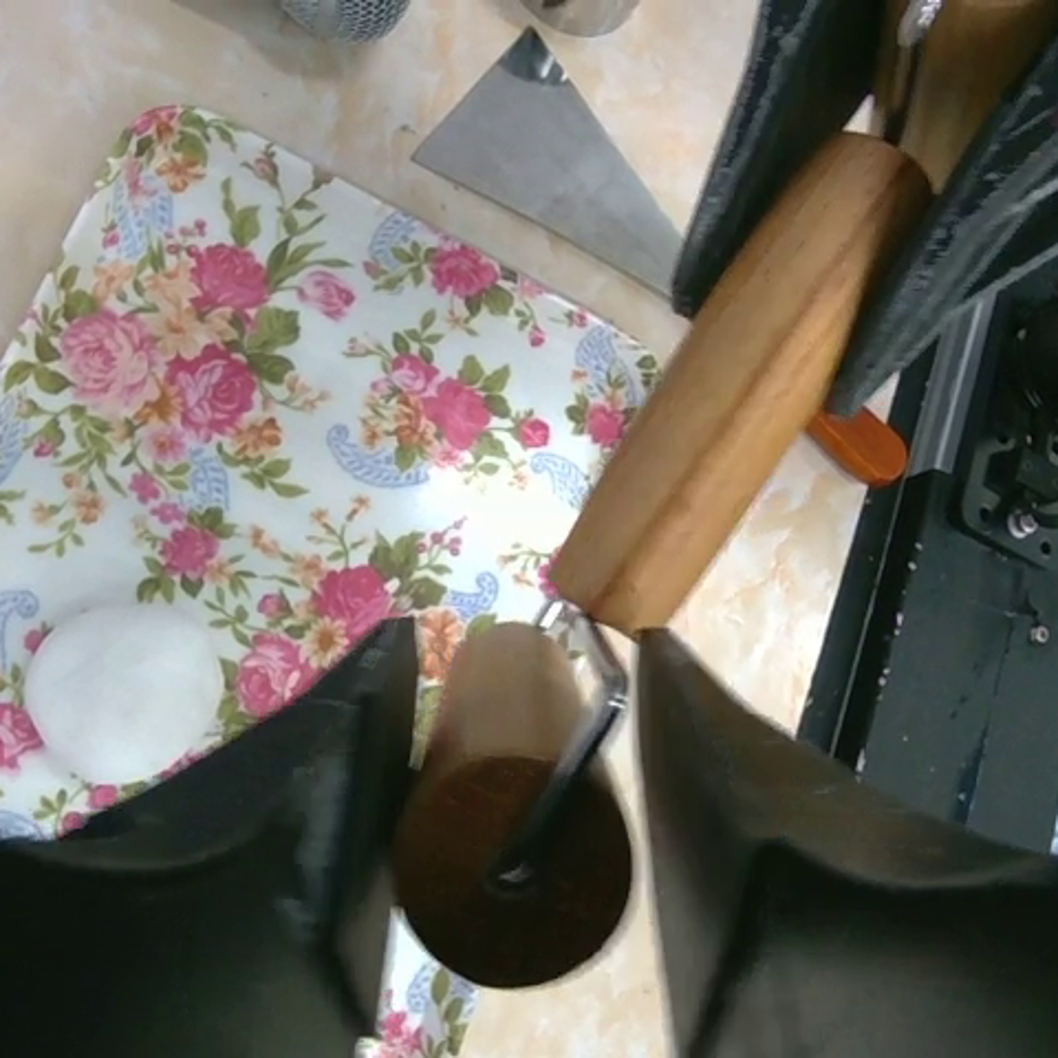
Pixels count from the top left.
Turn the picture a quarter turn counterclockwise: would the dough be above or below the wooden handle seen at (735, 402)? -> Below.
If a banner gradually covered the image from the bottom up, which of the wooden handle or the dough would be hidden first? -> The dough.
Stretching a string straight from the camera to each, which of the dough or the wooden handle needs more string? -> The dough.
Shove the wooden handle away from the dough: does it go right or left in this picture? -> Right.
Dragging both straight at the camera, does the dough reach it before the wooden handle? -> No.
